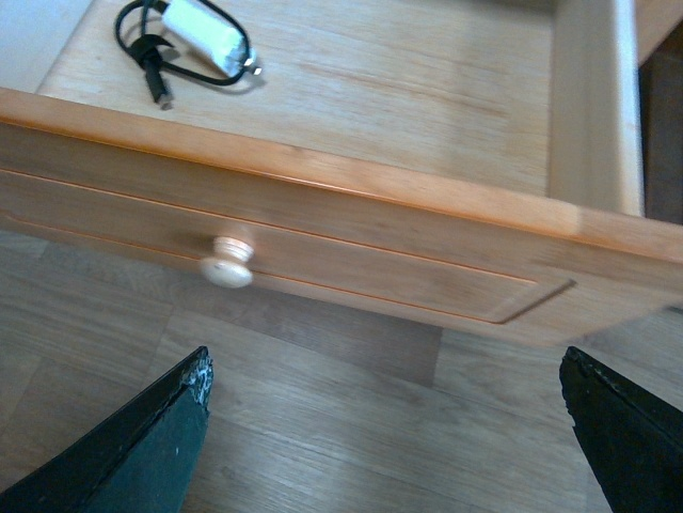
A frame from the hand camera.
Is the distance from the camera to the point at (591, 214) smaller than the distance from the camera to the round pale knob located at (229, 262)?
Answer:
yes
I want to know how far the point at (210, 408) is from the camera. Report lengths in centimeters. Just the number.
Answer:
49.1
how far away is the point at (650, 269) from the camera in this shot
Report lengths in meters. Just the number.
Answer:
0.143
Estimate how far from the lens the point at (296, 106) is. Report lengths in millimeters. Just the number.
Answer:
280
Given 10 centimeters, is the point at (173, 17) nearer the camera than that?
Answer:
no
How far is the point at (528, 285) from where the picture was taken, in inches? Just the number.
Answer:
7.0
